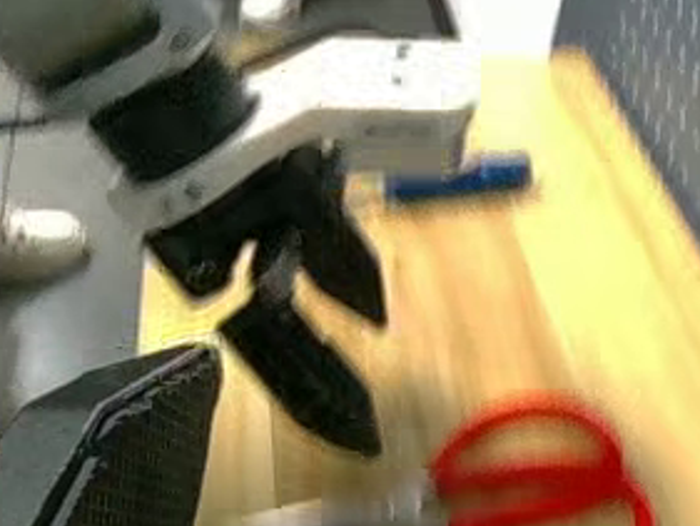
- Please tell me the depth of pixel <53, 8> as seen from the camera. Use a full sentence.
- Relative to the camera, pixel <53, 8> sits at a depth of 28.7cm.
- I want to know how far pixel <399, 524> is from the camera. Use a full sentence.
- Pixel <399, 524> lies at roughly 36.2cm from the camera.
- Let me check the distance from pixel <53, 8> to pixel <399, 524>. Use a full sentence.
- As the crow flies, pixel <53, 8> to pixel <399, 524> is 21.0cm.
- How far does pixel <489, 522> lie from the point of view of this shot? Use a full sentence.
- From the look of it, pixel <489, 522> is 36.3cm from the camera.
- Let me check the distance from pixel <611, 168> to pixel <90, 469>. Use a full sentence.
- Going straight from pixel <611, 168> to pixel <90, 469> covers 54.5cm.
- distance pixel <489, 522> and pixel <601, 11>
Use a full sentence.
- The actual distance between pixel <489, 522> and pixel <601, 11> is close to 45.0cm.
